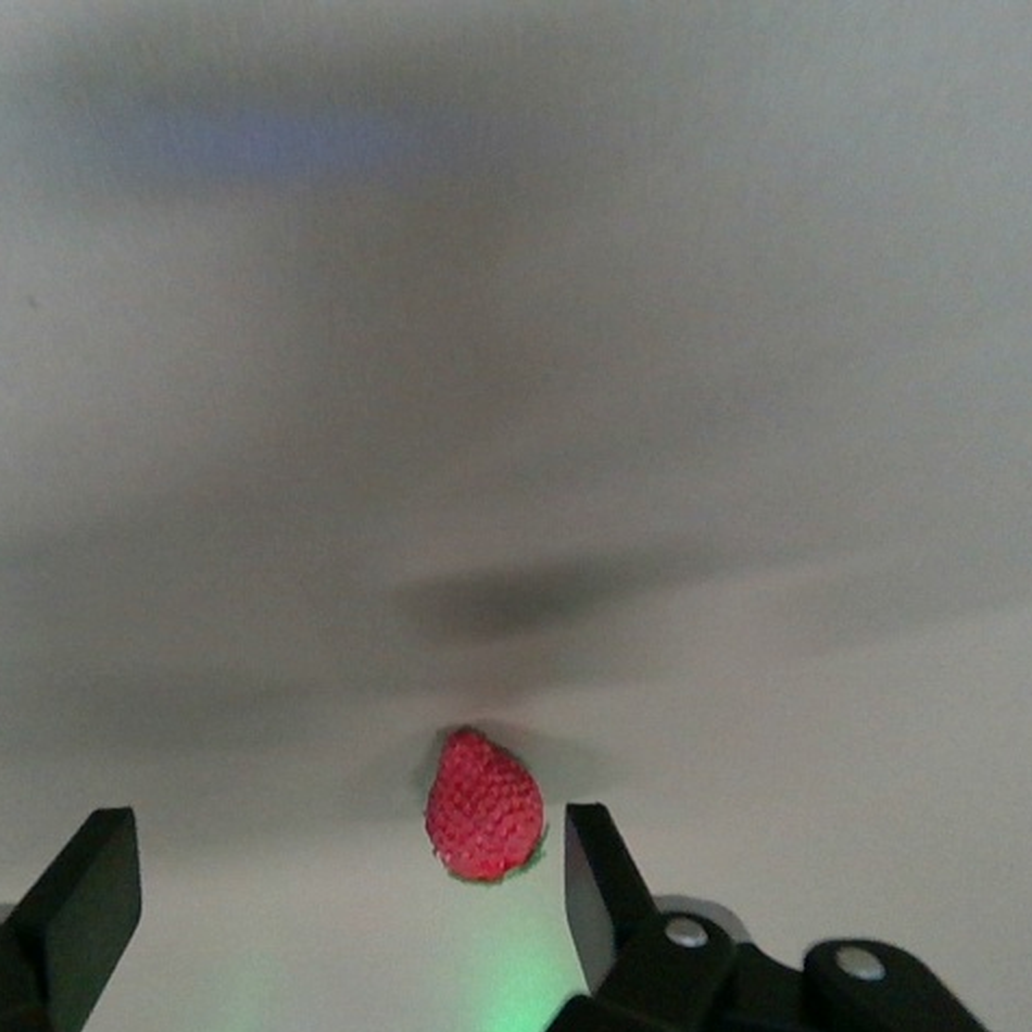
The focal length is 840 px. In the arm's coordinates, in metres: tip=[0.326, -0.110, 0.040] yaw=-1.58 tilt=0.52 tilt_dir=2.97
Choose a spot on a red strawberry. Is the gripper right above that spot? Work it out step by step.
Red strawberry: pixel (485, 798)
Spot straight below the gripper: (378, 647)
Offset right in the image ≈ 0.027 m
Offset up in the image ≈ -0.031 m
Image right, in the arm's axes = (cos(yaw), sin(yaw)) = (cos(-1.58), sin(-1.58)) = (-0.009, -1.000)
Image up, in the arm's axes = (-sin(yaw), cos(yaw)) = (1.000, -0.009)
Move = offset right × image right + offset up × image up = 0.027 × (-0.009, -1.000) + (-0.031) × (1.000, -0.009) = (-0.031, -0.027) m
Target = tip + move = (0.326, -0.110) + (-0.031, -0.027) = (0.295, -0.137) m
Distance to move = √((-0.031)² + (-0.027)²) = 0.041 m
Lined up (within 0.02 m)? 0.041 ≥ 0.02, so no
